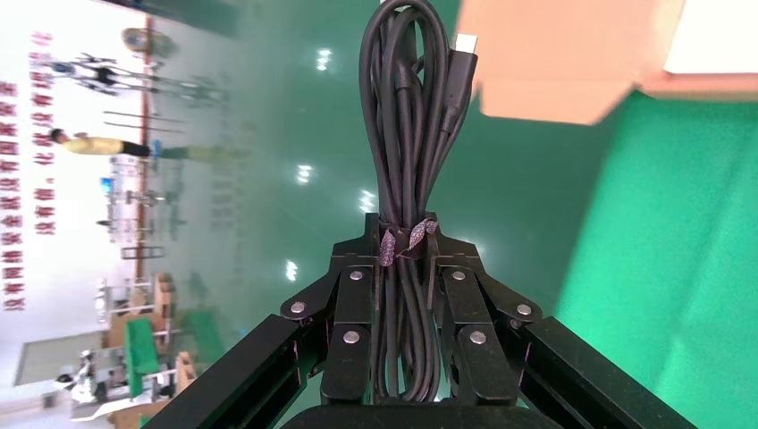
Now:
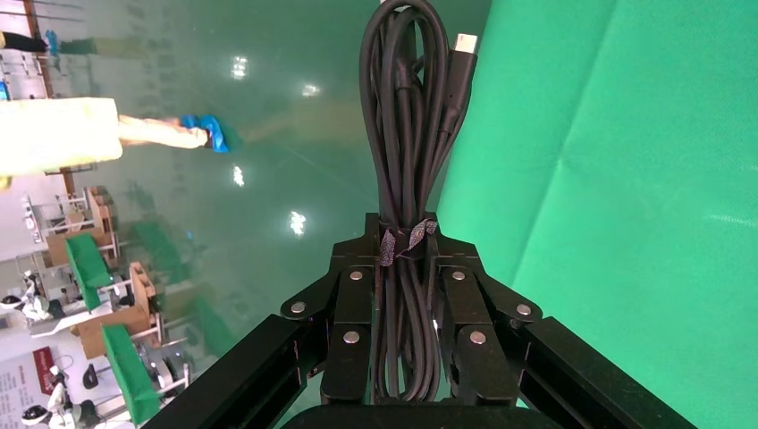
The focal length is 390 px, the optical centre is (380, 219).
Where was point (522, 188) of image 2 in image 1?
[628, 352]
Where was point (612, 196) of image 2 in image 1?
[735, 377]
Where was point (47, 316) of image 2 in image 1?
[92, 400]
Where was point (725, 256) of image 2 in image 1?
out of view
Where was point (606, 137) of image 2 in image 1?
[720, 317]
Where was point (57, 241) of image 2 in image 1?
[118, 323]
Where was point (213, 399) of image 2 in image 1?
on the gripper
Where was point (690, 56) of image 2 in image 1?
out of view
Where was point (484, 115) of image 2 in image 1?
[586, 279]
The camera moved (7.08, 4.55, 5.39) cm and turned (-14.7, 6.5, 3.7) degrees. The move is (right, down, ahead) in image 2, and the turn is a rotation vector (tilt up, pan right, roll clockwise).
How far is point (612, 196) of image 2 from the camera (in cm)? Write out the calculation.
Same point in image 1: (735, 377)
Lens distortion: small
Without the rotation = (735, 377) rotated by (14.7, -6.5, -3.7) degrees = (650, 243)
Shift in y = 243 - 196 = 47 px
Pixels from centre = 243 - 219 = 24 px
Depth = (focal length · move down - pixels from centre · move ahead) / shift = (390 · 4.55 - 24 · 5.39) / 47 = (1774.5 - 129.36) / 47 = 1645.14 / 47 = 35.0 cm
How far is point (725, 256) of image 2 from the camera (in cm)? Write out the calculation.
Same point in image 1: out of view, so can't triangulate
Estimated depth ≈ 29.9 cm
